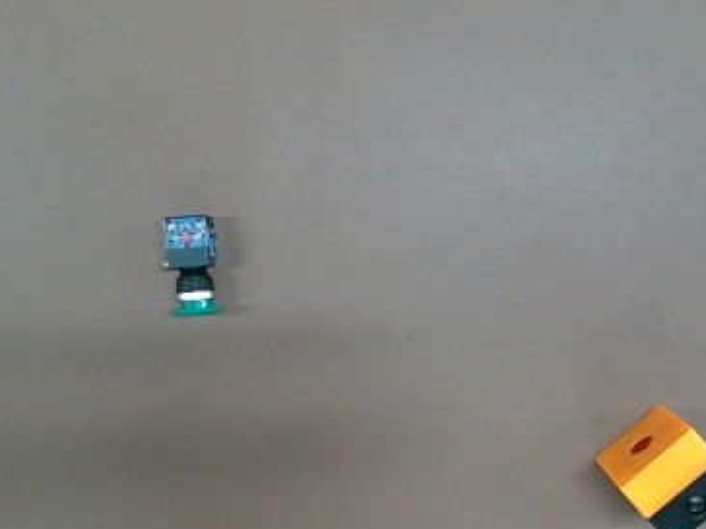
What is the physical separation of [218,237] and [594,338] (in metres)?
0.32

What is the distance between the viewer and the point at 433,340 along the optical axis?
0.62 meters

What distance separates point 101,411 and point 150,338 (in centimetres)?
7.7

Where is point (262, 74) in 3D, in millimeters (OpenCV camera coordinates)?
(-70, -148, 610)

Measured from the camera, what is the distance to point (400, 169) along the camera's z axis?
23.96 inches

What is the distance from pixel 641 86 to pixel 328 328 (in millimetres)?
316

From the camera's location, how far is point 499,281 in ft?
2.00

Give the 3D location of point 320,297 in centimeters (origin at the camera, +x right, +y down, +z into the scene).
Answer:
(-2.6, 2.8, 61.9)

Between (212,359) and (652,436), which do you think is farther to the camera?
(212,359)

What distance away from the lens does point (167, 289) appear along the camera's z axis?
0.63 metres

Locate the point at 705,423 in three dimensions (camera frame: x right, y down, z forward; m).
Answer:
(0.297, 0.134, 0.605)

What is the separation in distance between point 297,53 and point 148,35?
117 mm

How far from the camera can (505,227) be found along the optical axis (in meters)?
0.61

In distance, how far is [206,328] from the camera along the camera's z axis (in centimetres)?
62.6

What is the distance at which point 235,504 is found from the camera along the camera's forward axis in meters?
0.63

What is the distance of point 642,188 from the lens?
597mm

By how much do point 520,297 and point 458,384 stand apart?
0.09 meters

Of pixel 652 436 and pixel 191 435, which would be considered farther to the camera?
pixel 191 435

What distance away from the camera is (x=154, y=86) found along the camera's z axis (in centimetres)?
61.6

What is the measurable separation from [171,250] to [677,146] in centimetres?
40.9
